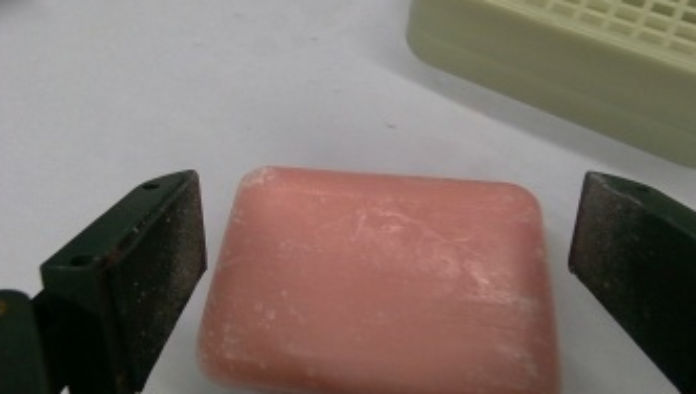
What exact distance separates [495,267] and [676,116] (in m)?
0.081

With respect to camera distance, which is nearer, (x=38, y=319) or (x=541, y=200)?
(x=38, y=319)

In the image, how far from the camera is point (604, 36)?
0.418 ft

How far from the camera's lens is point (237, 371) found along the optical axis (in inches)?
3.75

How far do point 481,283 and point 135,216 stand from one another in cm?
7.0

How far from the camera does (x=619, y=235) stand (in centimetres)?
8.4

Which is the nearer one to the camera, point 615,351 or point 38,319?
point 38,319

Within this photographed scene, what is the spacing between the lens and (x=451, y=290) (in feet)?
0.325

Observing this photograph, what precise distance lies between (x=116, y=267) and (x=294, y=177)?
0.057 meters

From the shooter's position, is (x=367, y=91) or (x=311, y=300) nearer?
(x=311, y=300)

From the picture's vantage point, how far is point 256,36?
18.4cm

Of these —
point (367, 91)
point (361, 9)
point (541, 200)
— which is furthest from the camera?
point (361, 9)

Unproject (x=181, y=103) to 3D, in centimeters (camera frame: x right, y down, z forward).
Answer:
(-6.2, -3.5, 16.9)

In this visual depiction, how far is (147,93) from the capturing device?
0.172 meters

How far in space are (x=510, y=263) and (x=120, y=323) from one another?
7.4cm

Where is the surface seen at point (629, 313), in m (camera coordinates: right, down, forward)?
(0.050, 0.021, 0.081)

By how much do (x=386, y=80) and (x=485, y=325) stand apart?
102 mm

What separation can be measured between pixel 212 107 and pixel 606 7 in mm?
147

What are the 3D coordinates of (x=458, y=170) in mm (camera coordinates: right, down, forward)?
(36, -9, 147)

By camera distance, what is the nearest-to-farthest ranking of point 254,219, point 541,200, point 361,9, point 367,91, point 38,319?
point 38,319, point 254,219, point 541,200, point 367,91, point 361,9

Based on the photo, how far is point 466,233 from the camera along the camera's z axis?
0.345 ft

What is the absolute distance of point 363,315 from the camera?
0.319 ft

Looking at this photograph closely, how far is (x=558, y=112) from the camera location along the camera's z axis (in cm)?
15.2
